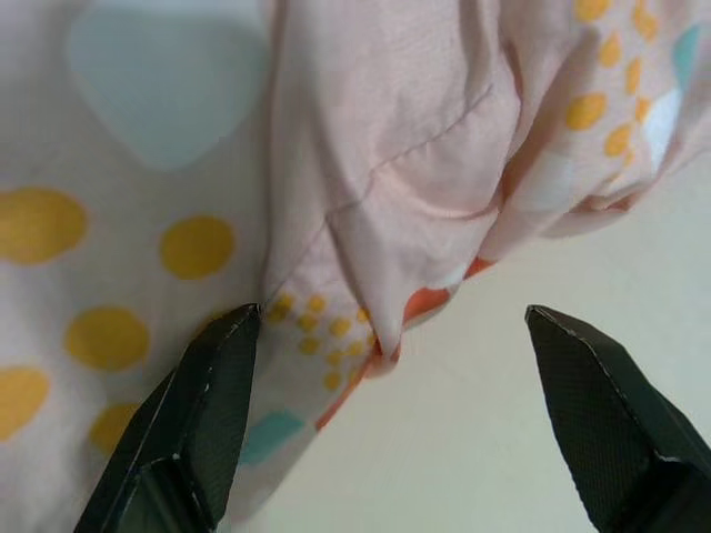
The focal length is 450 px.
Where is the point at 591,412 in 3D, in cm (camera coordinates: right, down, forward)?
(4.5, 2.9, 8.2)

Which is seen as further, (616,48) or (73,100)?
(616,48)

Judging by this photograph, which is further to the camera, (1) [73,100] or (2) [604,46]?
(2) [604,46]

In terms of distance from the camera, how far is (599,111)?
108 millimetres

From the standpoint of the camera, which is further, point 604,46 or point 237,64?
point 604,46

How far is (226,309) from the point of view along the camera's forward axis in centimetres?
10.1

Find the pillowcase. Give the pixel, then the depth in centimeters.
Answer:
(379, 222), 9.3 centimeters

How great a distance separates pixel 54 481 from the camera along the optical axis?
87 millimetres

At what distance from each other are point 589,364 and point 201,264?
80 mm

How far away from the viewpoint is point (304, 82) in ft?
0.244

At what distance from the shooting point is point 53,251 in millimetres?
76

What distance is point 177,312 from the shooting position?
9.4 cm

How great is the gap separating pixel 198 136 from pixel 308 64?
0.024 meters

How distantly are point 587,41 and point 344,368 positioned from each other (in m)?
0.097

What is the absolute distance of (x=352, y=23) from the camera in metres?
0.073

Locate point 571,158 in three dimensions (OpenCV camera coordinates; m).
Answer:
(0.057, -0.027, 0.115)

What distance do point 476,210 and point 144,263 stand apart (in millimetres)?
80

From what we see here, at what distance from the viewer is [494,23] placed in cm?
9.1
